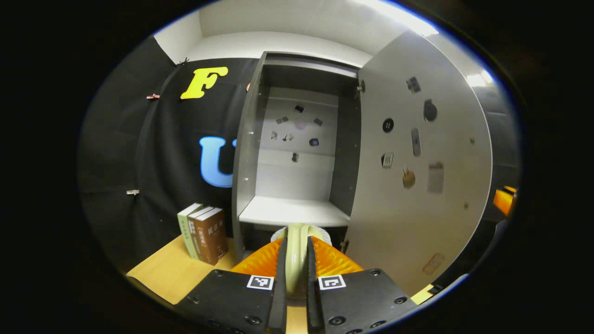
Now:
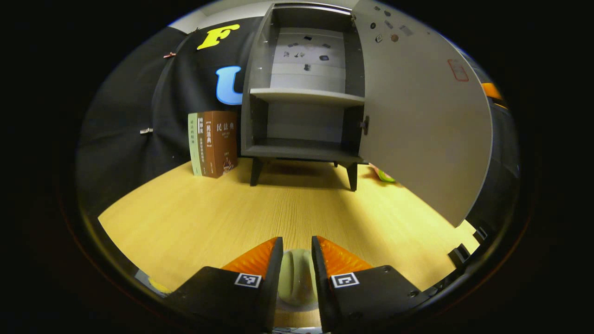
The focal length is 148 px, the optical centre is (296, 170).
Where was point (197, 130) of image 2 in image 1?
[189, 230]
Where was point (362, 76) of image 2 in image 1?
[352, 188]
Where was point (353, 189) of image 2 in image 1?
hidden
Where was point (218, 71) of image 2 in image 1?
[202, 141]
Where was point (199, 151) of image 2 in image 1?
[194, 245]
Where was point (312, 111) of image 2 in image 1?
hidden
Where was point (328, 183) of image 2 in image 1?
hidden
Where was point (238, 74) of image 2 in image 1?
[223, 149]
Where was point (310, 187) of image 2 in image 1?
hidden
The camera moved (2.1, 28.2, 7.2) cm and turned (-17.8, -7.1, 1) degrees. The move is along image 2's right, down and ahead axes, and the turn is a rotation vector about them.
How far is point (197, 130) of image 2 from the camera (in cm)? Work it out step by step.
Match in image 1: (189, 230)
Lens distortion: too large to triangulate
Estimated depth: about 43.2 cm
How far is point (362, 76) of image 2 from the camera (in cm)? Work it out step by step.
Match in image 1: (352, 188)
Lens distortion: too large to triangulate
Estimated depth: about 37.2 cm
